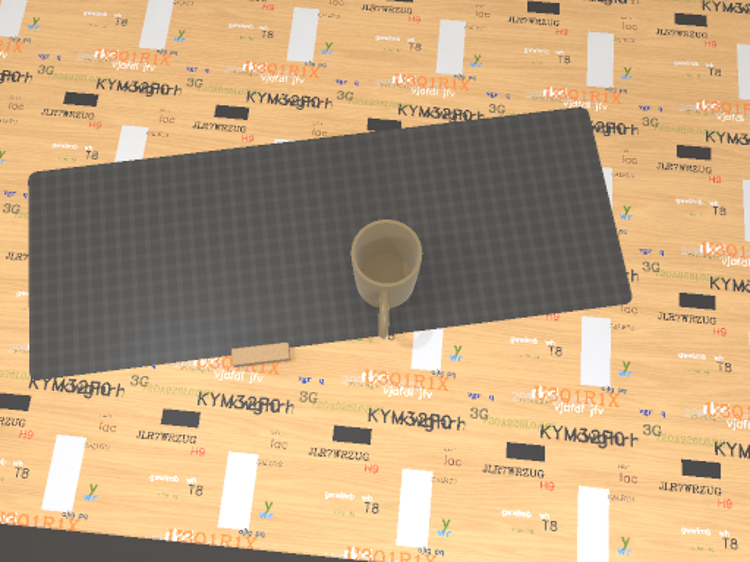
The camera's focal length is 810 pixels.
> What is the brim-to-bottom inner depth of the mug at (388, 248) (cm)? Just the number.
9
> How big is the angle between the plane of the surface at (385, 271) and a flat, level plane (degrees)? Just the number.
0
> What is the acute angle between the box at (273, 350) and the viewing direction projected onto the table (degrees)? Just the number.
83
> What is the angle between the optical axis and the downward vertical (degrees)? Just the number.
17
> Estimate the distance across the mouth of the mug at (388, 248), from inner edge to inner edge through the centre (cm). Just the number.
6
